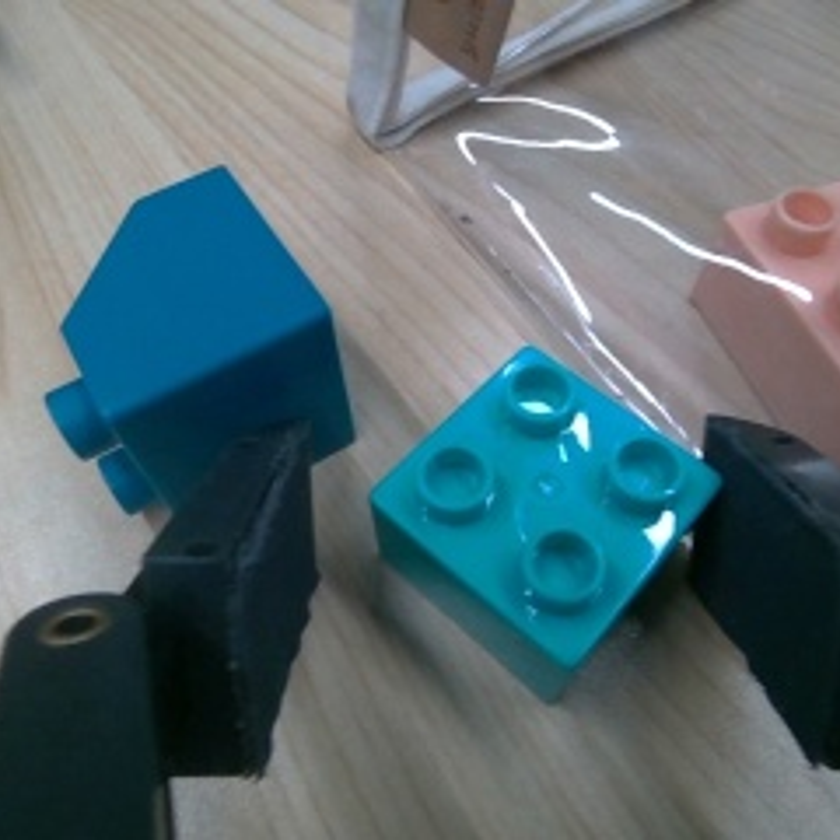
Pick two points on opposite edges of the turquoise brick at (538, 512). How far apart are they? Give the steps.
True span: about 3.1 cm
Endpoints: (434, 429), (639, 593)
Apparent span = sqrt((639 - 434)^2 + (593 - 429)^2) = 263 px
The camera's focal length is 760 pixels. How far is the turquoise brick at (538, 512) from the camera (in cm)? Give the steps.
Distance from the camera = focal length * true span / apparent span = 760 * 3.1 / 263 = 9.0 cm
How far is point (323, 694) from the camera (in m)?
0.099
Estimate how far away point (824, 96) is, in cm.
15.8
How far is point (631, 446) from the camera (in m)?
0.084
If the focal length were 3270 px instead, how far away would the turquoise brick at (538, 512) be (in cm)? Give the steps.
Distance from the camera = focal length * true span / apparent span = 3270 * 3.1 / 263 = 38.5 cm
